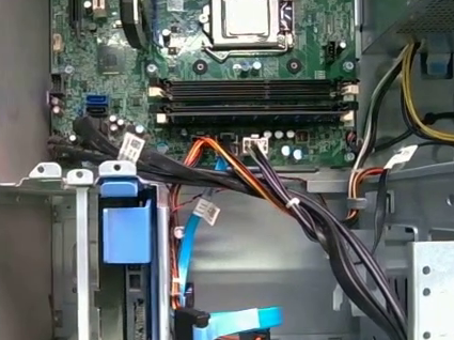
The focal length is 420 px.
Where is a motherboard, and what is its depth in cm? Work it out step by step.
Pixel: (178, 46)
Edge pixels: (51, 59), (356, 59)
Span in the image = 356 - 51 = 305 px
Physical span: about 24.4 cm
Depth = focal length * physical span / span in the image = 420 * 24.4 / 305 = 33.6 cm
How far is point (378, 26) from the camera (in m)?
0.315
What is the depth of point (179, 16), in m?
0.338
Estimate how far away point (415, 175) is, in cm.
24.4
